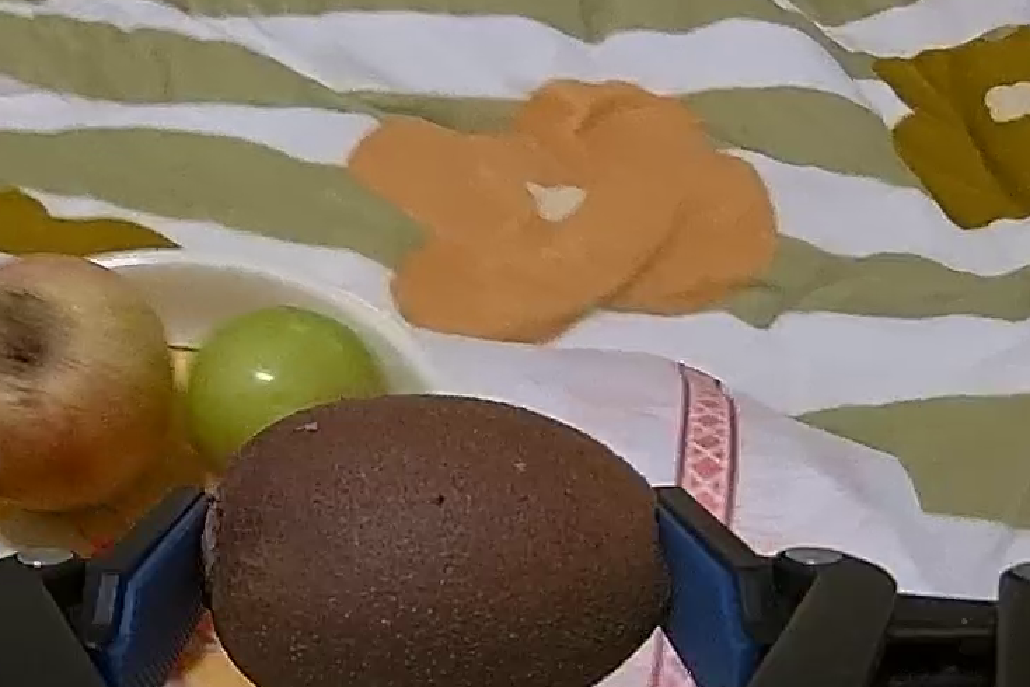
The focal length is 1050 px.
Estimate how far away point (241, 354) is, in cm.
27.2
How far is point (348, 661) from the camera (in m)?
0.113
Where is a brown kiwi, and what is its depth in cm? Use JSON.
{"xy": [435, 561], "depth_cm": 11.4}
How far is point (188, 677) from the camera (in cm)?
24.9
